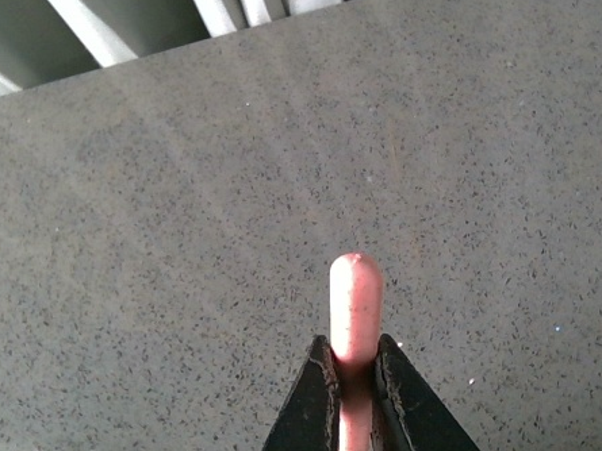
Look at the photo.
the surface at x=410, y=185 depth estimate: 13.0 in
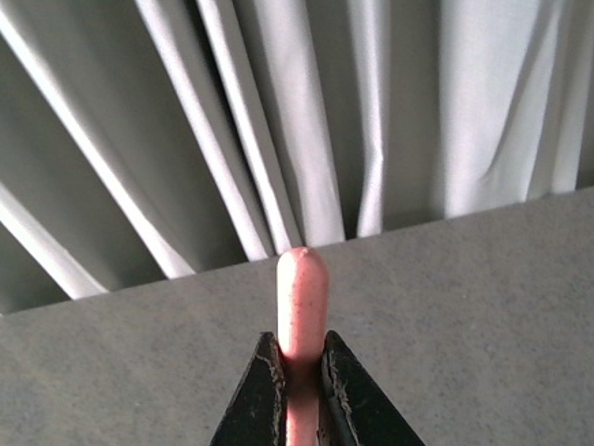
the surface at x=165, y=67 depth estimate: 17.6 in
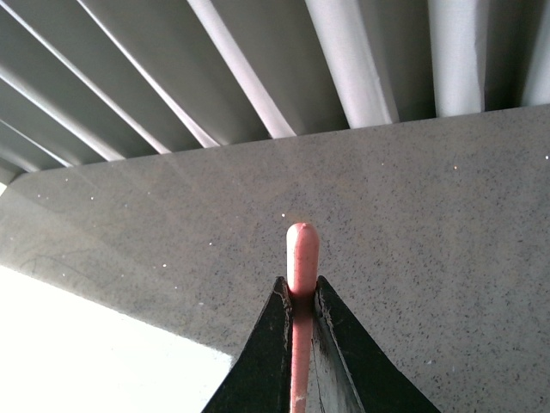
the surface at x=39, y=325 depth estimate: 22.0 in
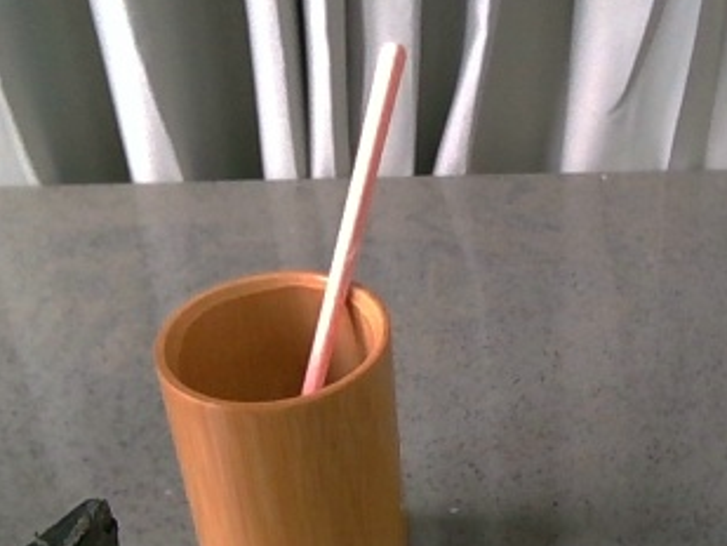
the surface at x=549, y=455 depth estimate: 17.6 in
